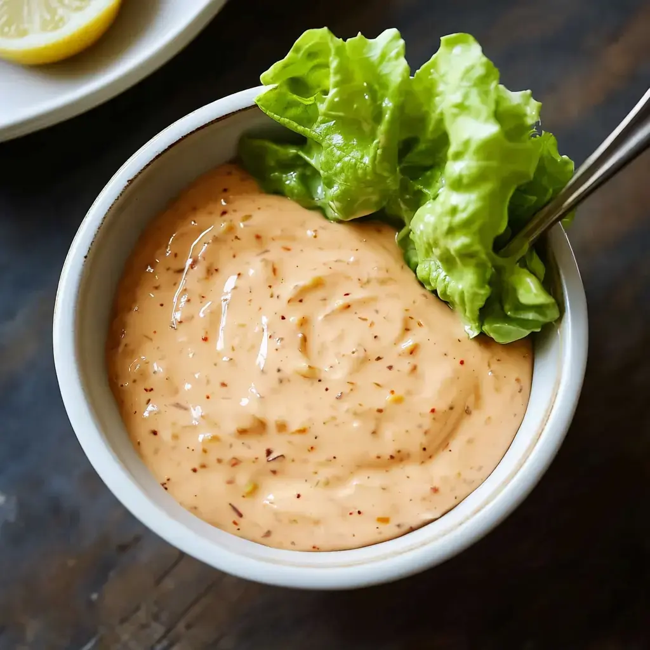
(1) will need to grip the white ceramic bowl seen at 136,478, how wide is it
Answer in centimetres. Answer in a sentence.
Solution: The white ceramic bowl seen at 136,478 measures 11.2 centimetres across.
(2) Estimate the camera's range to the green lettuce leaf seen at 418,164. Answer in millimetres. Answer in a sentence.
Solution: The range from the camera to the green lettuce leaf seen at 418,164 is 243 millimetres.
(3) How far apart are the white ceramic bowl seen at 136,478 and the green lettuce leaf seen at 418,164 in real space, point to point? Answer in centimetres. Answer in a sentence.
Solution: A string stretched from the white ceramic bowl seen at 136,478 to the green lettuce leaf seen at 418,164 would measure 9.1 centimetres.
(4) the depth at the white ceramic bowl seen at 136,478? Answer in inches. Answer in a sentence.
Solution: The camera sees the white ceramic bowl seen at 136,478 at a depth of 9.1 inches.
